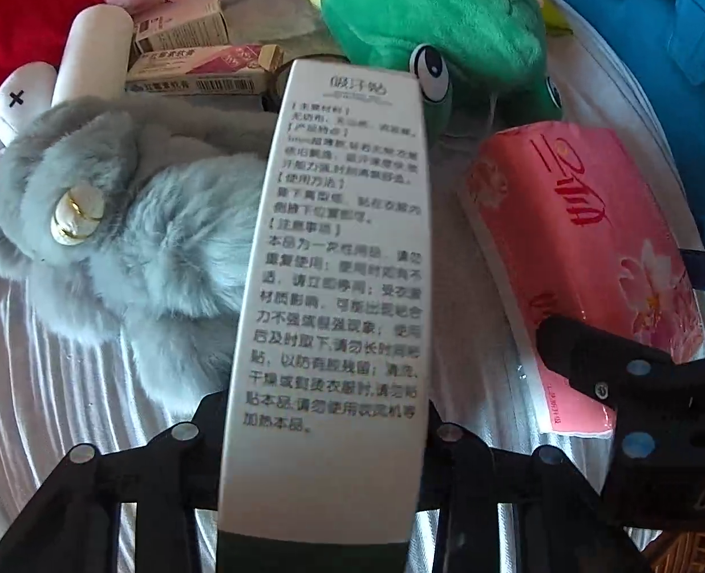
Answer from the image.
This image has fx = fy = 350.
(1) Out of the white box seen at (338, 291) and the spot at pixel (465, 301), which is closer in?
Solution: the white box seen at (338, 291)
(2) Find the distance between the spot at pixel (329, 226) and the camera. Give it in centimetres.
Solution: about 7.6 centimetres
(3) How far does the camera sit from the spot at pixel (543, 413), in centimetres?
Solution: about 17.2 centimetres
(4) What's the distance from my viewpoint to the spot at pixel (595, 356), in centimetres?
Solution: about 12.9 centimetres
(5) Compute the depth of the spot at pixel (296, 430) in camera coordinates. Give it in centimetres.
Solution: about 6.2 centimetres
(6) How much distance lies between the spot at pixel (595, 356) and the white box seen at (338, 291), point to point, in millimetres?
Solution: about 131 millimetres
